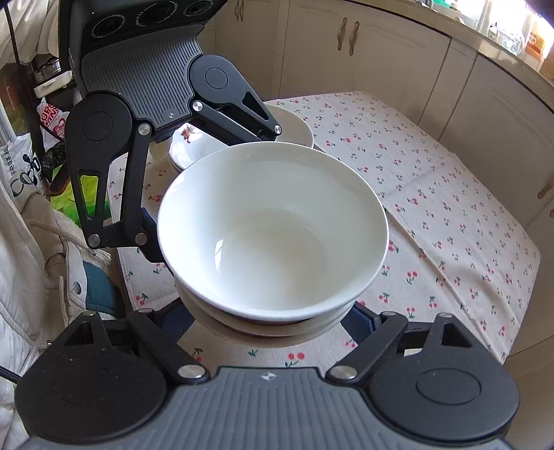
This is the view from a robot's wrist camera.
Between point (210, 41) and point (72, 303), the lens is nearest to point (72, 303).
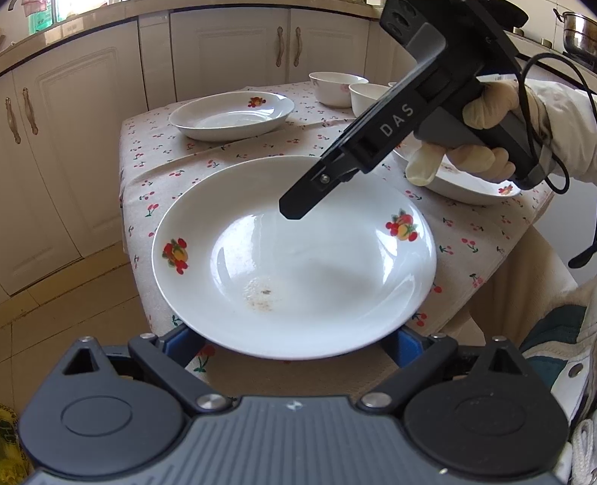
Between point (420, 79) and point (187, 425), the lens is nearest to point (187, 425).
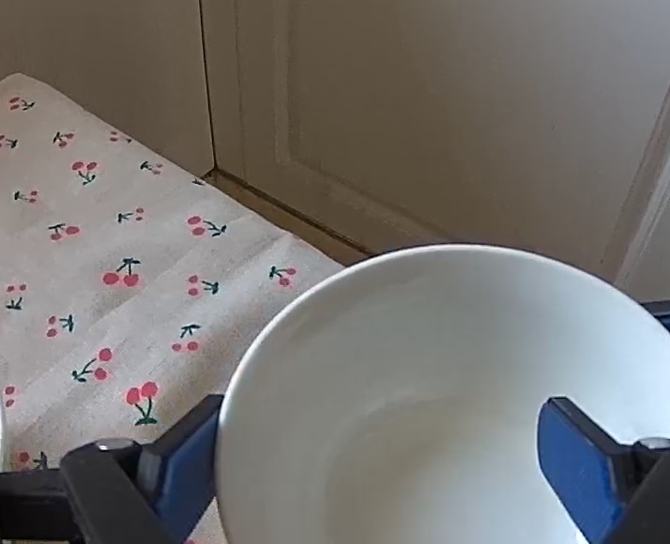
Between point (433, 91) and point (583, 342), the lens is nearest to point (583, 342).
